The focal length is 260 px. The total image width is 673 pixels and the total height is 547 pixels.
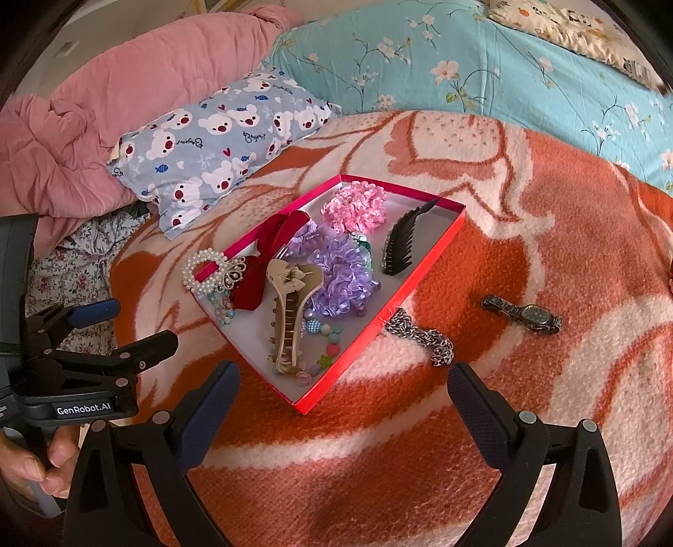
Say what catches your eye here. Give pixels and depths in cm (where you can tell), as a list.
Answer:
- bunched pink quilt [84, 139]
- silver chain [425, 336]
- watch [524, 314]: 19.4 cm
- red tray [403, 294]: 22.7 cm
- turquoise floral sheet [483, 75]

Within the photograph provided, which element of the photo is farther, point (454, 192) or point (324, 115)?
point (324, 115)

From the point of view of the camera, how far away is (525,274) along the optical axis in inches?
9.33

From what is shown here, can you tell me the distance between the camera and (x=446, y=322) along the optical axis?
23.1 centimetres

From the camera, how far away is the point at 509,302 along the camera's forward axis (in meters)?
0.21

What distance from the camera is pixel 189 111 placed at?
398 millimetres

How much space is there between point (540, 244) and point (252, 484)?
39.6cm

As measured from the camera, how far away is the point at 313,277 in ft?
0.68

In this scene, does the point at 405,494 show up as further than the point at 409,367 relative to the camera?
No

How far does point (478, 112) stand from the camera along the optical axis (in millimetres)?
409

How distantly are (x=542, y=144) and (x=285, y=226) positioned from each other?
486mm

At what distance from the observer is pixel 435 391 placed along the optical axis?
182mm

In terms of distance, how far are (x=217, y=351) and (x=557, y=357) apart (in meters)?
0.31

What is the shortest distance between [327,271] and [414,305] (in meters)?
0.09

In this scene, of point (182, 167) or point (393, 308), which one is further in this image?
point (182, 167)

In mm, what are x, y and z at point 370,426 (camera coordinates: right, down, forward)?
(22, 103, 175)

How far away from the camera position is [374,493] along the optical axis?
0.13m

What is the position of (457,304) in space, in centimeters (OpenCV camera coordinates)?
(11.5, 1.6, 24.1)
